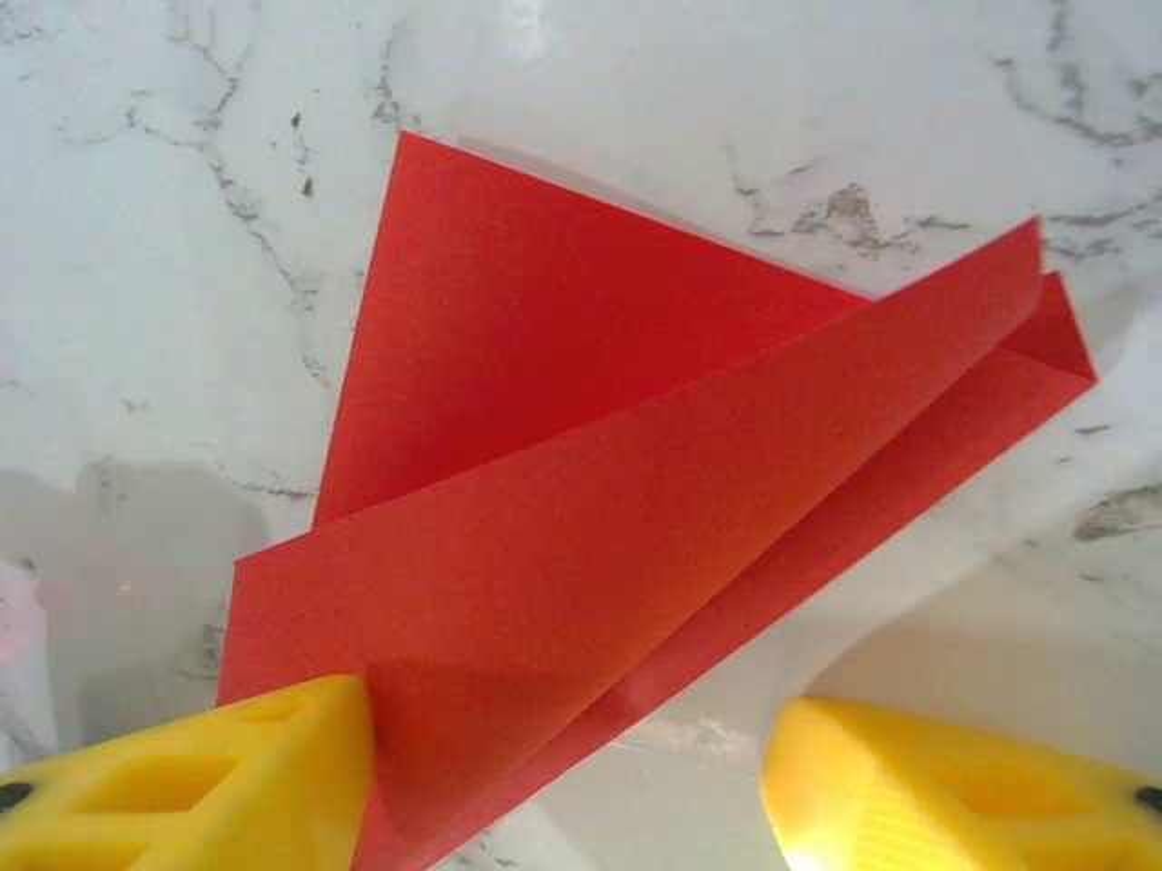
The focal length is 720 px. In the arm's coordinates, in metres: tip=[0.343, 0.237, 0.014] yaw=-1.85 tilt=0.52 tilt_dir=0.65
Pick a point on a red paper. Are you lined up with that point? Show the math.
Red paper: at (623, 434)
Where the gripper would land: (585, 717)
Offset right in the image: about 0.009 m
Offset up in the image: about 0.039 m
Image right, in the arm's axes = (cos(yaw), sin(yaw)) = (cos(-1.85), sin(-1.85)) = (-0.276, -0.961)
Image up, in the arm's axes = (-sin(yaw), cos(yaw)) = (0.961, -0.276)
Move = offset right * image right + offset up * image up = 0.009 * (-0.276, -0.961) + 0.039 * (0.961, -0.276) = (0.035, -0.019) m
Target = tip + move = (0.343, 0.237) + (0.035, -0.019) = (0.378, 0.218) m
Distance to move = sqrt(0.035^2 + (-0.019)^2) = 0.040 m
Lined up (within 0.02 m)? 0.040 >= 0.02, so no
